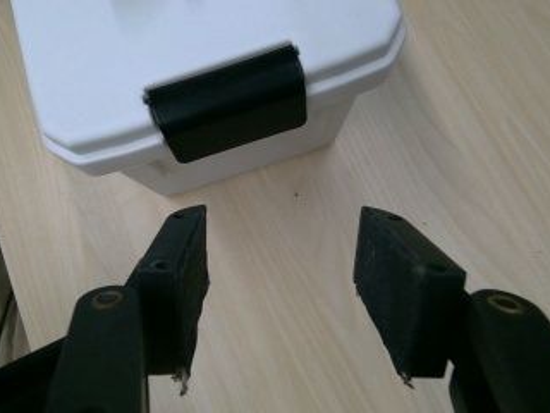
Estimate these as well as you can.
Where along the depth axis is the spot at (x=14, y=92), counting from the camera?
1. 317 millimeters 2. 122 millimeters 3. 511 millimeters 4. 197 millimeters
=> 1
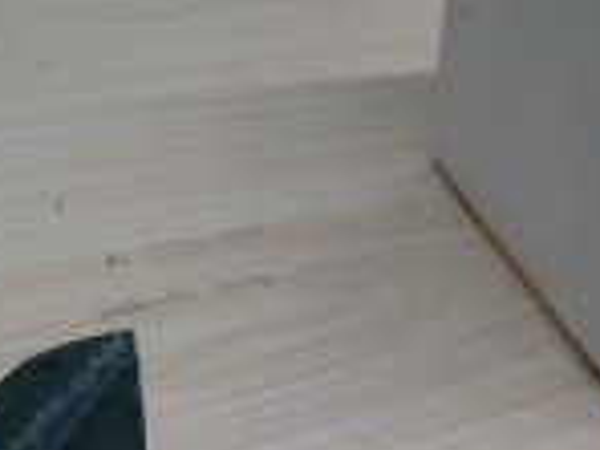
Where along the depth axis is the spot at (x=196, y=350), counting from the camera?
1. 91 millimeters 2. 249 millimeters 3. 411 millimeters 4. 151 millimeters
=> 2
